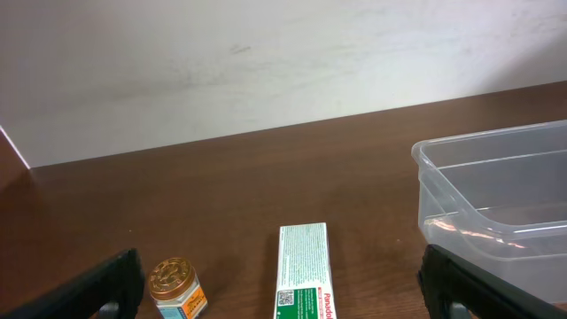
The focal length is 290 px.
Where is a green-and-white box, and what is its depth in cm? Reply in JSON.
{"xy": [304, 293], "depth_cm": 24.1}
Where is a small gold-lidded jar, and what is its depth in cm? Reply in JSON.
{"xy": [175, 291], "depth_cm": 23.8}
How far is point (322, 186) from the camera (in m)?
0.419
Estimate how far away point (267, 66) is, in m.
0.571
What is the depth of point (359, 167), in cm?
44.9
